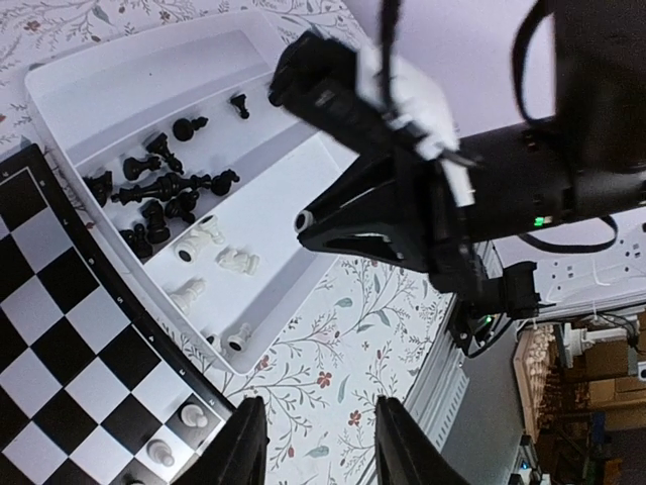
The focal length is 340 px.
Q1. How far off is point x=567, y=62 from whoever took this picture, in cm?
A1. 9.4 cm

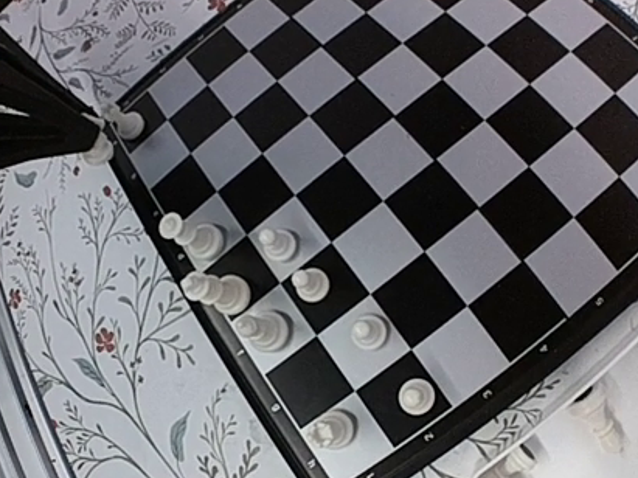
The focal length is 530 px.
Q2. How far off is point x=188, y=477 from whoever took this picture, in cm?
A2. 26.0 cm

